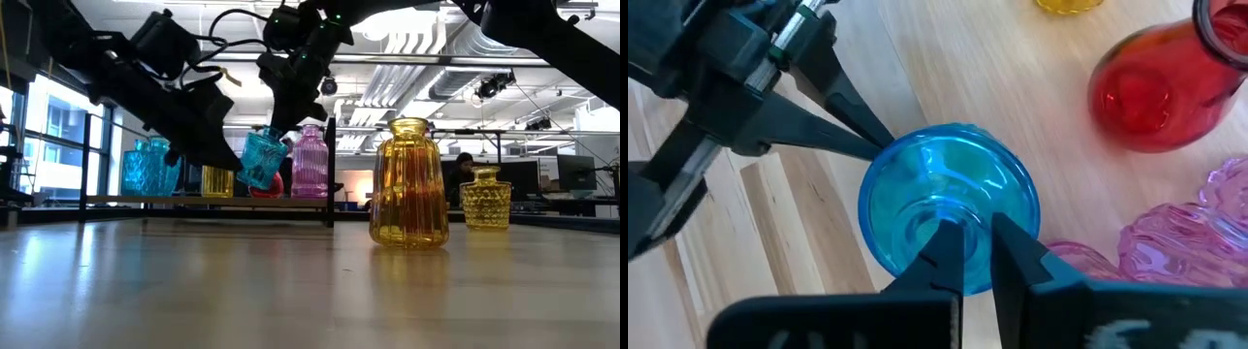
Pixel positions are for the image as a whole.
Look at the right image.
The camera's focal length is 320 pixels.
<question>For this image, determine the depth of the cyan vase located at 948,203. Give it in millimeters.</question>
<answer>roughly 112 mm</answer>
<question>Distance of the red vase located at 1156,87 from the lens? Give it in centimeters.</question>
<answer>roughly 14.5 cm</answer>
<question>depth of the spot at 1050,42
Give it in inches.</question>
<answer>roughly 8.3 in</answer>
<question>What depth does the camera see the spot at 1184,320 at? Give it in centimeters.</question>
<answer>roughly 3.5 cm</answer>
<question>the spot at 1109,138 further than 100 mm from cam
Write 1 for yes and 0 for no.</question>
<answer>1</answer>
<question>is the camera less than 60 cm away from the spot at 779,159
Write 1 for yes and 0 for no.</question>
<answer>1</answer>
